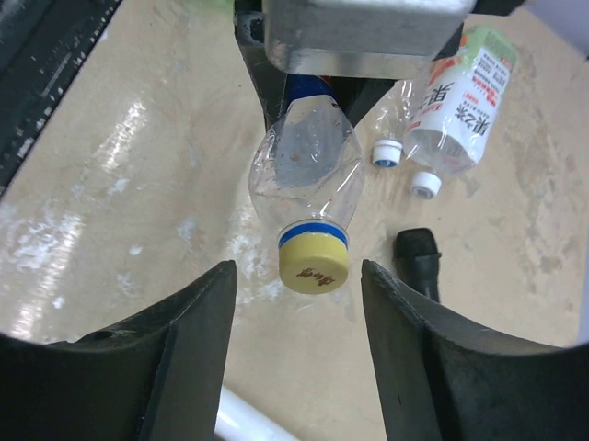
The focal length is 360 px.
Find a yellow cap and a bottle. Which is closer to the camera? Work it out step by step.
Yellow cap: pixel (314, 264), depth ≈ 14.6 cm
Bottle: pixel (307, 167), depth ≈ 17.1 cm
Compare the depths: 14.6 < 17.1
Closer to the camera: yellow cap
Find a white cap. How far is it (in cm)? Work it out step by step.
Position in the image: (426, 184)
Endpoints: (413, 179), (438, 191)
Span in the image = √((438 - 413)² + (191 - 179)²) = 28 px
Physical span ≈ 2.9 cm
Depth = focal length × physical span / span in the image = 360 × 2.9 / 28 = 37.3 cm
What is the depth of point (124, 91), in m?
0.332
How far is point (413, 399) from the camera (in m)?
0.084
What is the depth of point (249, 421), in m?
0.303
